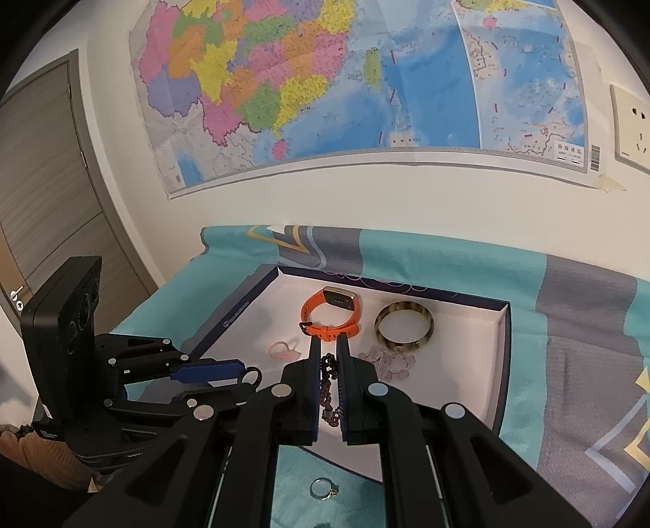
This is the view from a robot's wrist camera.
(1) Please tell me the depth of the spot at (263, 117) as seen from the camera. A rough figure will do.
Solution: 0.31 m
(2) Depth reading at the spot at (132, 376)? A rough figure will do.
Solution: 0.14 m
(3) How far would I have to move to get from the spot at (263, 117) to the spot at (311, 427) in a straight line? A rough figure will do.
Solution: 0.39 m
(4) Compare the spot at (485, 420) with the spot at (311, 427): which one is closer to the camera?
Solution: the spot at (311, 427)
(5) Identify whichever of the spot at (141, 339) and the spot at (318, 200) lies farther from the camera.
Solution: the spot at (318, 200)
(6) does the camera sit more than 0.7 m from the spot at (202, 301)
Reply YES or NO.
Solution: NO
